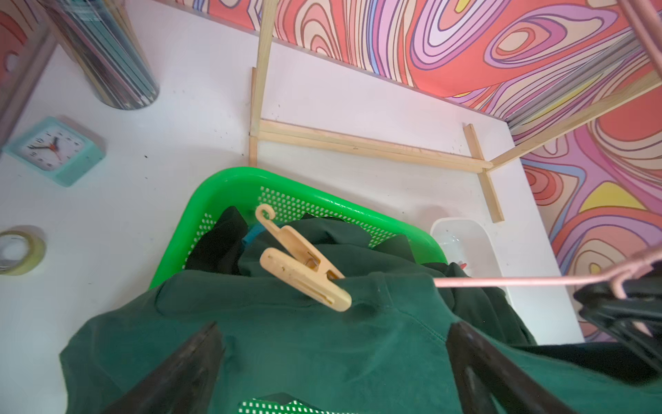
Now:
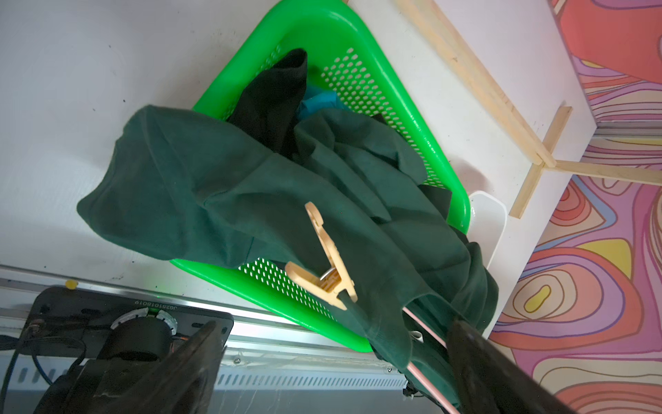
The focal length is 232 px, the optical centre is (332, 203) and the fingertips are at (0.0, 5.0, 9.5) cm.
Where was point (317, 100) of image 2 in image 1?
[252, 232]
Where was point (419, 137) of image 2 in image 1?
[348, 211]
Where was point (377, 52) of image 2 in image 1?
[280, 179]
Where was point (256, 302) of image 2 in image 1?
out of view
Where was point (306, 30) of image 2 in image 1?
[226, 193]
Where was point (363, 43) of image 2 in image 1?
[267, 179]
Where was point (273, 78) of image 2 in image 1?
[212, 236]
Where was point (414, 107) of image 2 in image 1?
[332, 195]
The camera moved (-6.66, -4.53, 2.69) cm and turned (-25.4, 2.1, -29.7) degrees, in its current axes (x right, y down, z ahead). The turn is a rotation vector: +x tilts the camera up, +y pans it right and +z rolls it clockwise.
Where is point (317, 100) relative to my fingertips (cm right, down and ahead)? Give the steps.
Same point in image 1: (252, 232)
Lens distortion: small
With the camera's turn undone = (252, 232) rotated by (25.4, -2.1, 29.7) degrees = (259, 79)
Parallax in x = 259 − 317 = -58 px
Pixels from centre = 259 − 332 = -73 px
Depth = (focal length × move right − pixels from centre × move ahead) / parallax = (232 × (-6.66) − (-73) × 2.69) / (-58) = (-1545.12 − (-196.37)) / (-58) = -1348.75 / (-58) = 23.3 cm
Right of the camera ≈ -1.5 cm
Down from the camera ≈ -9.7 cm
Offset = (right, down, depth) − fingertips = (-1.5, -9.7, 23.3) − (0.0, 5.0, 9.5) = (-1.5, -14.7, 13.8) cm
If I closed now, would that point be between the fingertips? no
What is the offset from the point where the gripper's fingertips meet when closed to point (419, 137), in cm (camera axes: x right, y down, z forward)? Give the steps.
Same point in image 1: (348, 211)
Lens distortion: small
With the camera's turn undone = (348, 211) rotated by (25.4, -2.1, 29.7) degrees = (362, 113)
Parallax in x = 362 − 419 = -57 px
Pixels from centre = 362 − 332 = 30 px
Depth = (focal length × move right − pixels from centre × move ahead) / parallax = (232 × (-6.66) − 30 × 2.69) / (-57) = (-1545.12 − 80.7) / (-57) = -1625.82 / (-57) = 28.5 cm
Right of the camera ≈ 10.7 cm
Down from the camera ≈ -7.6 cm
Offset = (right, down, depth) − fingertips = (10.7, -7.6, 28.5) − (0.0, 5.0, 9.5) = (10.7, -12.6, 19.0) cm
If I closed now, would that point be between the fingertips? no
